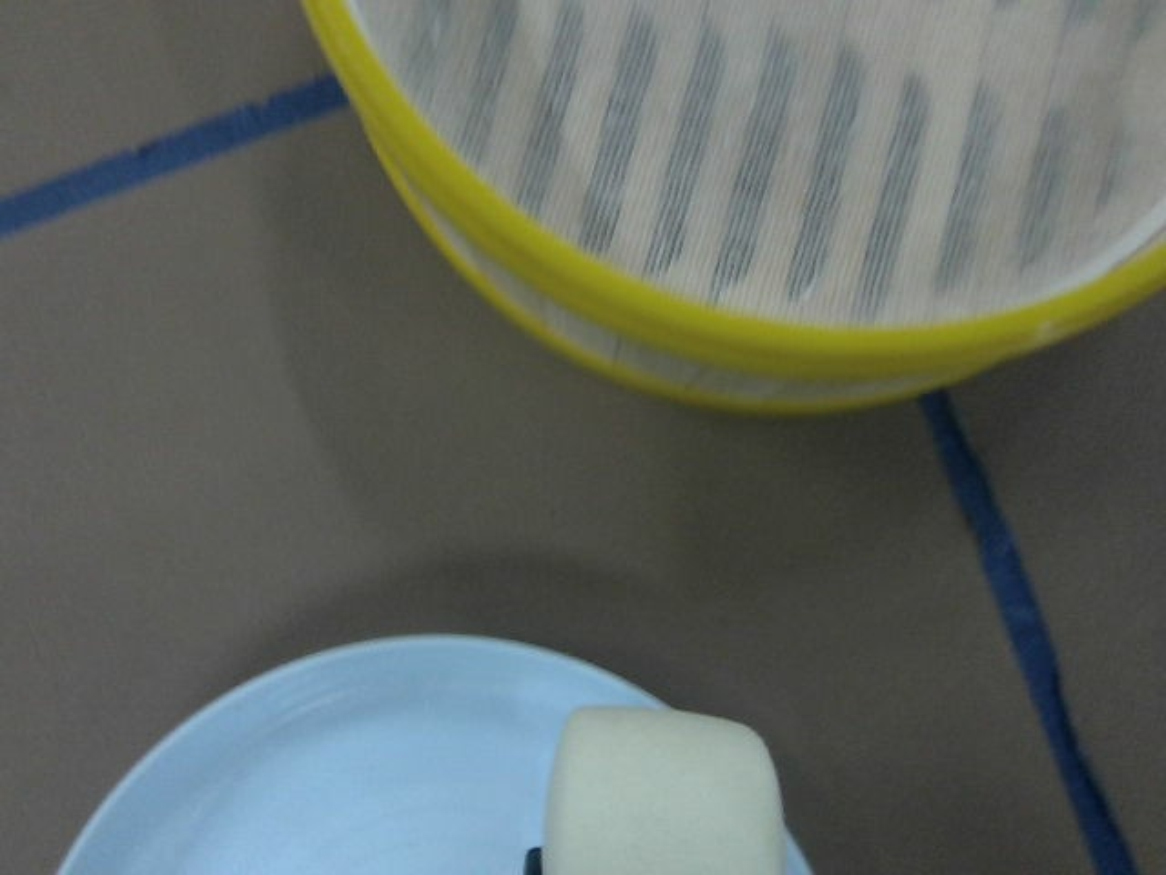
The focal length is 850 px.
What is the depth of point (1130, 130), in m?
0.195
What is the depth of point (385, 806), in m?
0.209
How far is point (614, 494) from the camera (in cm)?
22.2
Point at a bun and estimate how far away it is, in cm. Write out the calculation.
Location: (667, 792)
Edges: (549, 791), (778, 791)
Apparent size = 778 - 549 = 229 px
Actual size ≈ 3.1 cm
Distance from the camera = focal length × actual size / apparent size = 850 × 3.1 / 229 = 11.5 cm
